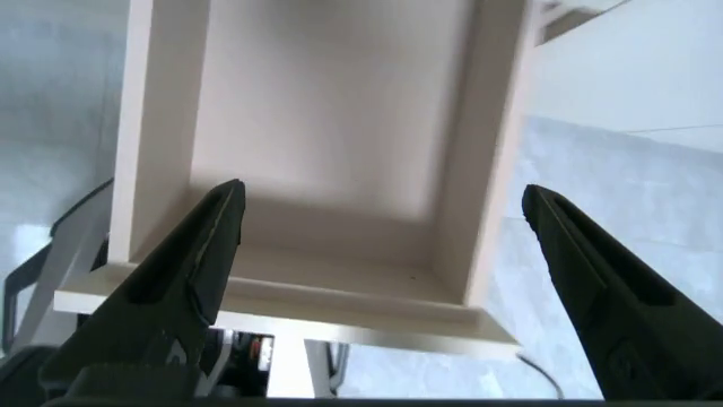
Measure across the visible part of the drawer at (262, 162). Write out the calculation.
Actual span ≈ 35.1 cm
Endpoints: (117, 153), (507, 178)
Span in the image = √((507 − 117)² + (178 − 153)²) = 391 px
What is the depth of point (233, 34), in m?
0.439
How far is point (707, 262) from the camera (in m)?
0.972
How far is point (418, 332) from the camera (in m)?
0.341
